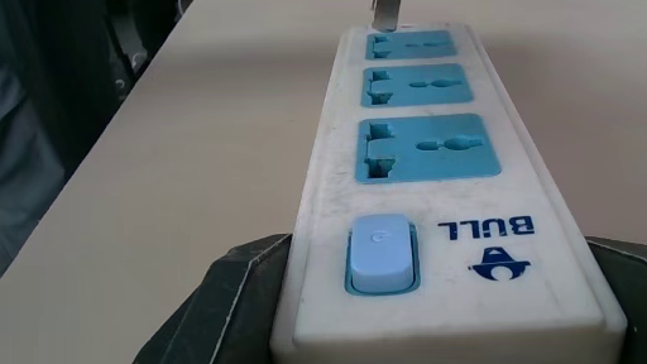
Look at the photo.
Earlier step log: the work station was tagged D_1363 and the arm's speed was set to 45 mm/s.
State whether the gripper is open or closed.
Open
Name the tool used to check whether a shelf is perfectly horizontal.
A spirit level
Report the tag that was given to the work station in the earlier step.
The work station was tagged D_1363.
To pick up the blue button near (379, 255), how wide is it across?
Around 1.2 cm
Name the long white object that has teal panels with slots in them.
A power strip
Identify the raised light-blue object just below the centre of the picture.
It is the power strip's switch button.
